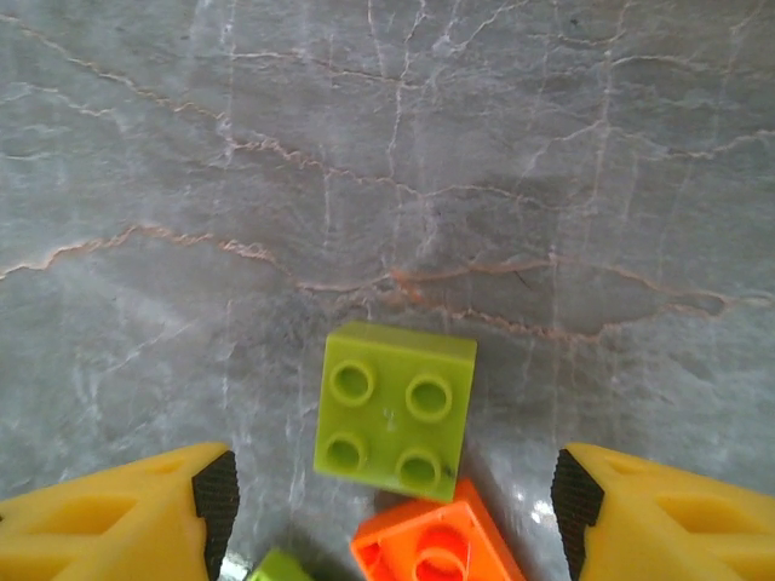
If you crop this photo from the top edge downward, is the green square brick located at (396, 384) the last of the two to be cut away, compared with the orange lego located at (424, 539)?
No.
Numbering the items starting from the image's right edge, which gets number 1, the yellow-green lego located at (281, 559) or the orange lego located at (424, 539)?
The orange lego.
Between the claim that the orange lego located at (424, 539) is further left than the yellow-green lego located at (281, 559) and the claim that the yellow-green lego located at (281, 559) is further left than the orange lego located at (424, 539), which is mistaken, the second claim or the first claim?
The first claim.
